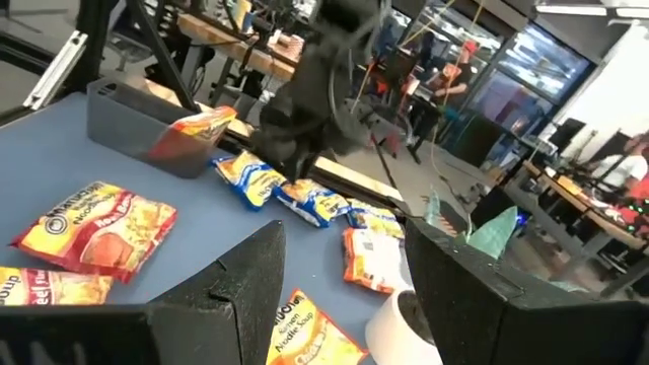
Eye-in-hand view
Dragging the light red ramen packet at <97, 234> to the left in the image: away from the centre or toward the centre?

away from the centre

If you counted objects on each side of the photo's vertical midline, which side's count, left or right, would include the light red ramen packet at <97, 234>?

left

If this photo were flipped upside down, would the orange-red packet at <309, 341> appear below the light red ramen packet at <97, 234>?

no

